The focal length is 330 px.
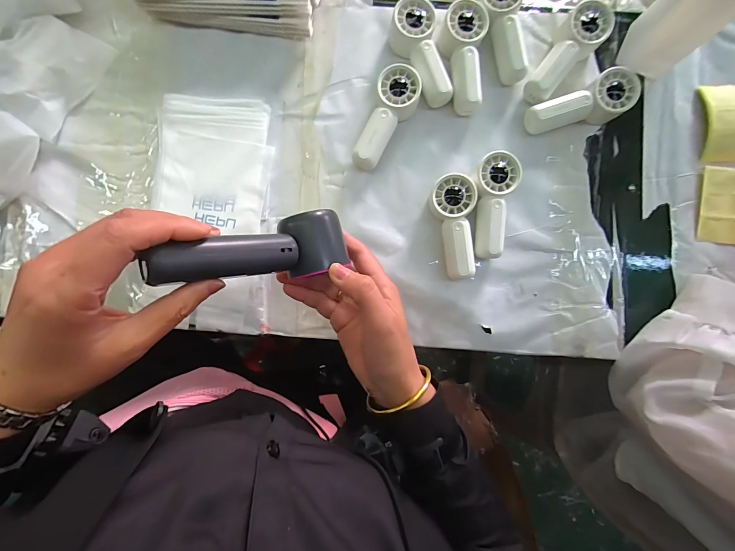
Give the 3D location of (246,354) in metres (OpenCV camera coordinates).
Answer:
(-0.336, 0.220, 0.902)

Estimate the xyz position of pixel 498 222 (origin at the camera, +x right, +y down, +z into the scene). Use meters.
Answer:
(0.138, -0.056, 0.344)

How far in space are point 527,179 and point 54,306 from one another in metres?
0.424

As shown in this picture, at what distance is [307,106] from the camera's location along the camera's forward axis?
37.6 centimetres

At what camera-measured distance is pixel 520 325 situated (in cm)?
37.1

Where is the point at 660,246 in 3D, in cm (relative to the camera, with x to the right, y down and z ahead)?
(33.7, -3.3, 37.6)

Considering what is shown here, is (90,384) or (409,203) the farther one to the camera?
(409,203)

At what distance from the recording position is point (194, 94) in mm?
377

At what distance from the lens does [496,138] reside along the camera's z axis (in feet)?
1.236

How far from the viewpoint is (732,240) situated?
14.55 inches

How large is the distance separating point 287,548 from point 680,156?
529mm

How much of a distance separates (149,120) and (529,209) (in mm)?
451

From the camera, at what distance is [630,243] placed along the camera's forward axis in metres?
0.370

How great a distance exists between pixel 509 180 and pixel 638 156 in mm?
170

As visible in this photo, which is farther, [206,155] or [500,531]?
[206,155]

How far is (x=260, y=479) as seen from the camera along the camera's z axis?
195 millimetres

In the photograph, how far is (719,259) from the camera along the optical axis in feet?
1.209

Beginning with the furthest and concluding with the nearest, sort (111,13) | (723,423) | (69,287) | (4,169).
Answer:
(111,13) → (4,169) → (723,423) → (69,287)

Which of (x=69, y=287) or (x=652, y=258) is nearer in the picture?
(x=69, y=287)

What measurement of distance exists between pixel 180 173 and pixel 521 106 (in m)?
0.399

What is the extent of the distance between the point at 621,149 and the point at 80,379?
0.539m

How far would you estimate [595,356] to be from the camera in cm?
37.1

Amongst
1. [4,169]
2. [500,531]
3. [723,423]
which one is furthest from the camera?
[4,169]
